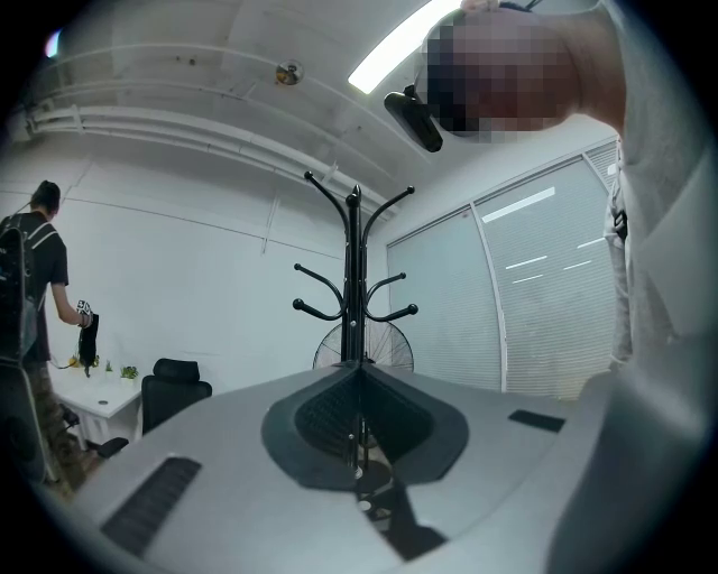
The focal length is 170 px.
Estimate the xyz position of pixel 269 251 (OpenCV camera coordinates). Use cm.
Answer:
(-83.6, -31.9, 148.7)

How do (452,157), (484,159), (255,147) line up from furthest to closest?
(452,157)
(484,159)
(255,147)

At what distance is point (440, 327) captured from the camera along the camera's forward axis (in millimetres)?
1355

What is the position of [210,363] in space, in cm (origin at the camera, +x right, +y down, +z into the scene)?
(-113.5, 60.7, 98.9)

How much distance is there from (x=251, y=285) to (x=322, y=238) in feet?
3.02

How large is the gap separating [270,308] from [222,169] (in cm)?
156.9

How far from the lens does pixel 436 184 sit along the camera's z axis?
1612mm

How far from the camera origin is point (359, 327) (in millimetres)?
358

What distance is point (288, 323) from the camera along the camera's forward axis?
4.753 ft

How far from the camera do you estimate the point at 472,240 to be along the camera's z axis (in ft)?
4.10

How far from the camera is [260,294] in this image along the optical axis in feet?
4.47

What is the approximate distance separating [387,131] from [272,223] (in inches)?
71.87

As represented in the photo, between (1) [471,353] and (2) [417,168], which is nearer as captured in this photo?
(1) [471,353]

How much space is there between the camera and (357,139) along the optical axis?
70.35 inches

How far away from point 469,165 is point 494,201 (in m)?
0.56

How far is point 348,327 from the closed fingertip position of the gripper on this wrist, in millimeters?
251

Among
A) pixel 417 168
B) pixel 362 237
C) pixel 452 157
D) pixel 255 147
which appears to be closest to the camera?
pixel 362 237

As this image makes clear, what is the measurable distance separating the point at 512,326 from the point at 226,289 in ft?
7.19

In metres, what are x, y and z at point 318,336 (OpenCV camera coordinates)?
(-0.386, 0.502, 1.577)

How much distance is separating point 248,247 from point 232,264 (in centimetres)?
21.4

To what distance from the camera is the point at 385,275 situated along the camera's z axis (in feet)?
6.43

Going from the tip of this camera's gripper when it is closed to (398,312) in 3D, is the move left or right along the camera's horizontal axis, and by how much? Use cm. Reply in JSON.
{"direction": "right", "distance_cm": 7.5}

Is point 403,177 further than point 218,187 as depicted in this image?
Yes

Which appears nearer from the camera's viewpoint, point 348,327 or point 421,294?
point 348,327

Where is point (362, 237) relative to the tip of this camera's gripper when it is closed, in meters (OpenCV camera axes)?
(0.005, -0.177, 0.314)

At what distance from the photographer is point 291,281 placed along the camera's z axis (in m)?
1.55

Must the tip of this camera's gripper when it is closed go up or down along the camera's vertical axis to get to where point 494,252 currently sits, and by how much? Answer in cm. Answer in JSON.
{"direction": "up", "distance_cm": 30.5}
